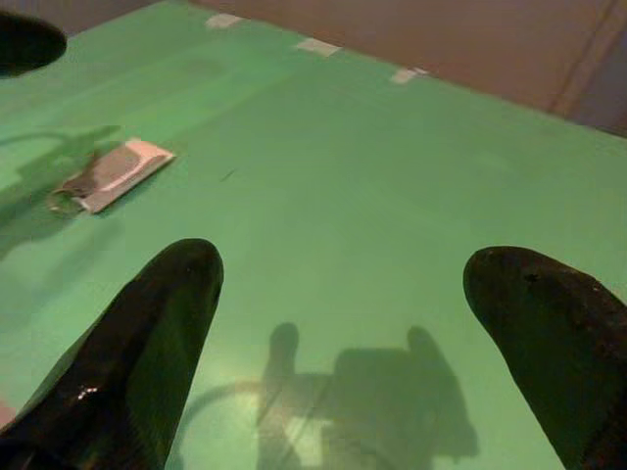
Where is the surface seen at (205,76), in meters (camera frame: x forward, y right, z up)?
(0.403, -0.109, 0.159)

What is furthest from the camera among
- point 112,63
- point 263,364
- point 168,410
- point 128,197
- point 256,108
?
point 112,63

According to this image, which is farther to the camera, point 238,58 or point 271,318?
point 238,58

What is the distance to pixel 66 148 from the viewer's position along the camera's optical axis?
0.321 meters

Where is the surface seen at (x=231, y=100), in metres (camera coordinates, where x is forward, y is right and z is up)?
(0.373, -0.076, 0.124)

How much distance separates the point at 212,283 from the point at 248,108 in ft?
0.989

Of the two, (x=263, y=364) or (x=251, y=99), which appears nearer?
(x=263, y=364)

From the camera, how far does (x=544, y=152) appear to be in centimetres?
33.7

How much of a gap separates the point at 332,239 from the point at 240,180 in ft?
0.289

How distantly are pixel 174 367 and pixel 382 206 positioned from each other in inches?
9.09

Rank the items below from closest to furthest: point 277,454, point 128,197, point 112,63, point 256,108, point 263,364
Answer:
point 277,454, point 263,364, point 128,197, point 256,108, point 112,63

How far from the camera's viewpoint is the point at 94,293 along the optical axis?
23.4cm

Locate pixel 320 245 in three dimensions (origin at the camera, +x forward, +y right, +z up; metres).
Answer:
(0.261, 0.006, -0.009)

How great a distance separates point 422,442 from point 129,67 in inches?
17.04

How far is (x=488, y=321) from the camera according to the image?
0.093 m

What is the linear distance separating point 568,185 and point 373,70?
0.729ft

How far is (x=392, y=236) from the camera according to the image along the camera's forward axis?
0.875 ft

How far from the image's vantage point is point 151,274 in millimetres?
77

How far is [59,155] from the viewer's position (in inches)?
12.42

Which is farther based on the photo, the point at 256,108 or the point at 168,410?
the point at 256,108

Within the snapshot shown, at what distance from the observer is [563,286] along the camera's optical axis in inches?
2.83

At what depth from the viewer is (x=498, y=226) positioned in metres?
0.277

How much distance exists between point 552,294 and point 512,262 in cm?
1.4
